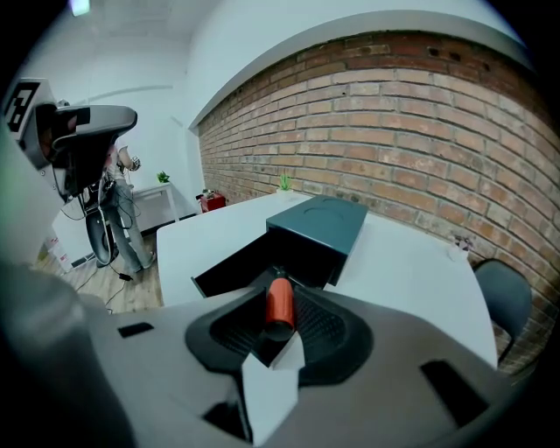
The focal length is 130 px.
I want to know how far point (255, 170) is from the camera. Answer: 83.8 centimetres
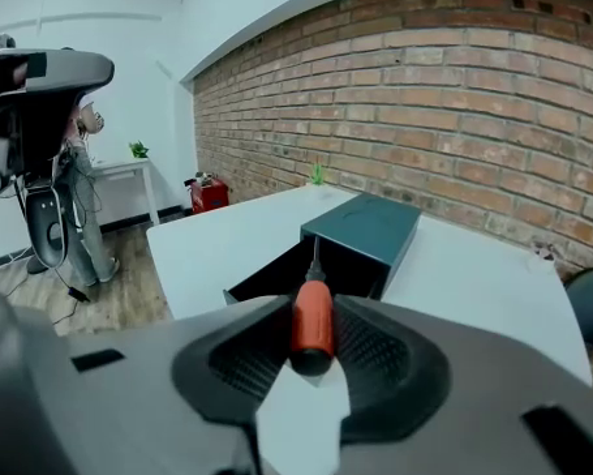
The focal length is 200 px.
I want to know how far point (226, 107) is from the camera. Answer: 110.4 centimetres
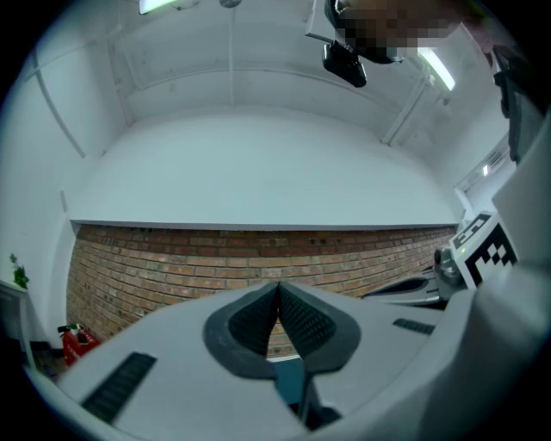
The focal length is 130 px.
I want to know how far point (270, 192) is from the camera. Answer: 72.3 centimetres
